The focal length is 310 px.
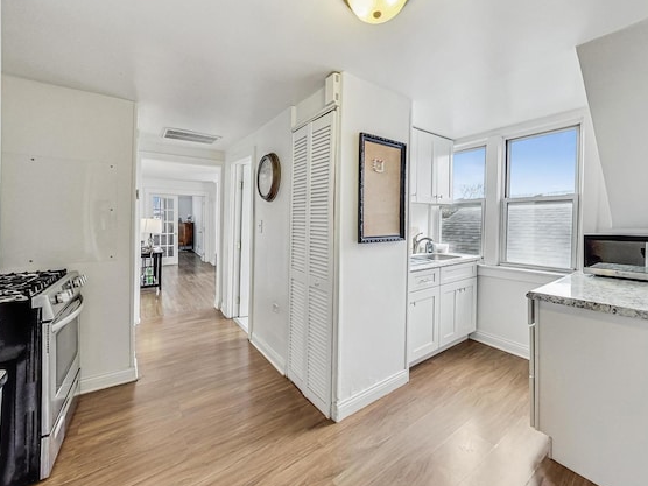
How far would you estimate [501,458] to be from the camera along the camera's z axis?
1656 millimetres

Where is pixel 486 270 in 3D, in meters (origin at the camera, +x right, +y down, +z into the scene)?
(1.72, 0.30, 3.20)

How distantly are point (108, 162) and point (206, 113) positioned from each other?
2.90ft

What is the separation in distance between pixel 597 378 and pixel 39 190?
354cm

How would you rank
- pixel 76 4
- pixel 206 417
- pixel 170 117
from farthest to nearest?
pixel 170 117, pixel 206 417, pixel 76 4

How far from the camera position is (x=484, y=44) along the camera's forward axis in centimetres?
165

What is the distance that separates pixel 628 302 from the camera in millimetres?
1394

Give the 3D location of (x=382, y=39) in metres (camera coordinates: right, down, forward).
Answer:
(0.31, -1.07, 1.64)

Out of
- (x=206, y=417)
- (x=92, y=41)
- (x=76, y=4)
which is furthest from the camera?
(x=206, y=417)

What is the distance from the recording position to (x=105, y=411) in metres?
2.20

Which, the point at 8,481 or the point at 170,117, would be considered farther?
the point at 170,117

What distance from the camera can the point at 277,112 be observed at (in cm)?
278

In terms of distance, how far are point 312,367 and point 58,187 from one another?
2.22 meters

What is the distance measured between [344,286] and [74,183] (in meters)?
2.10

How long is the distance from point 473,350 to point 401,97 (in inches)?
97.1

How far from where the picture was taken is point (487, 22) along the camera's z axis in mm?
1468

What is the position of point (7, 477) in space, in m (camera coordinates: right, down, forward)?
(-1.50, 1.12, 1.57)

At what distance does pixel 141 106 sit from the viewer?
2.71m

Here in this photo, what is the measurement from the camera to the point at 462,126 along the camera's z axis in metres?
3.04

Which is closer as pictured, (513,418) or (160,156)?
(513,418)

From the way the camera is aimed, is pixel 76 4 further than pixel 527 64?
No

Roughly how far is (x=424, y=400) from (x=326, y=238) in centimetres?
138

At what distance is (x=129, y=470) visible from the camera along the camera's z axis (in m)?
1.69
